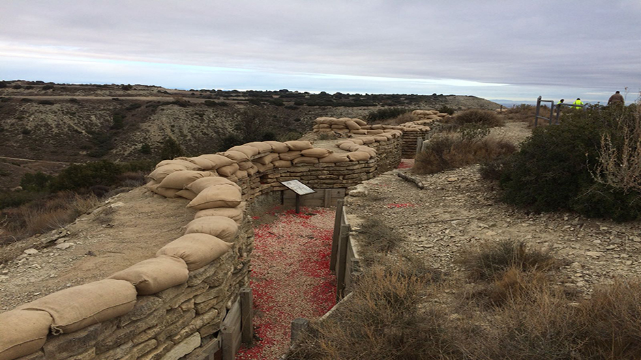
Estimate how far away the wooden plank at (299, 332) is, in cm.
352.9
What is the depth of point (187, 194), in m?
5.898
